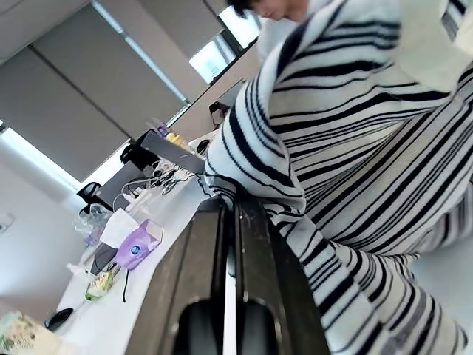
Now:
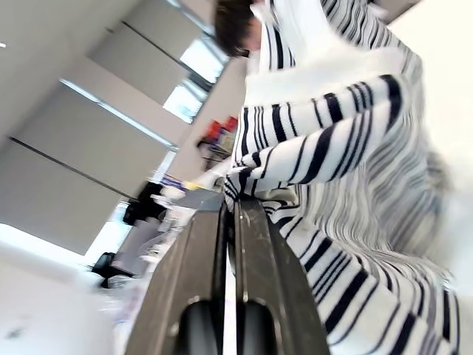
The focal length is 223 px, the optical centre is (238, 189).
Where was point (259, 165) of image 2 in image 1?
moved
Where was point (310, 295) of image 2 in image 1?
on the gripper
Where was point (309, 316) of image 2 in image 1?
on the gripper
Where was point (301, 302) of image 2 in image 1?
on the gripper
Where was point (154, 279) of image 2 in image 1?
on the gripper
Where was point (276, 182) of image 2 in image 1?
moved
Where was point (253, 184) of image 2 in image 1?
moved
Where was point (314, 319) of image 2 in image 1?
on the gripper
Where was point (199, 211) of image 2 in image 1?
on the gripper
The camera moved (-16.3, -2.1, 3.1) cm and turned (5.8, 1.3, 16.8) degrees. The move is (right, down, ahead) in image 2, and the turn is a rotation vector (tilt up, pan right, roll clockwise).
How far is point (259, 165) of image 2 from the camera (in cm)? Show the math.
In image 1: it moved, so can't triangulate
Depth by eye ≈ 8.7 cm
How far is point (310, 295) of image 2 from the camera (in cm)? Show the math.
In image 1: it moves with the camera, so can't triangulate
Depth by eye ≈ 5.6 cm
